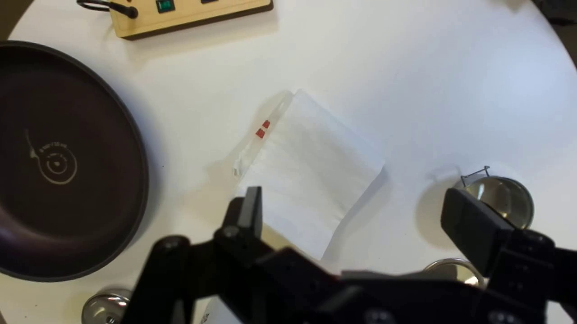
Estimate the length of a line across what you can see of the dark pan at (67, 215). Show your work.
Physical size ≈ 28.7 cm
Edge pixels: (74, 58), (74, 279)
Apparent size = 279 - 58 = 221 px
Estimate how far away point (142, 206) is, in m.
0.44
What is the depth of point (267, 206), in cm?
42.9
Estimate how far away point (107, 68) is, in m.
0.45
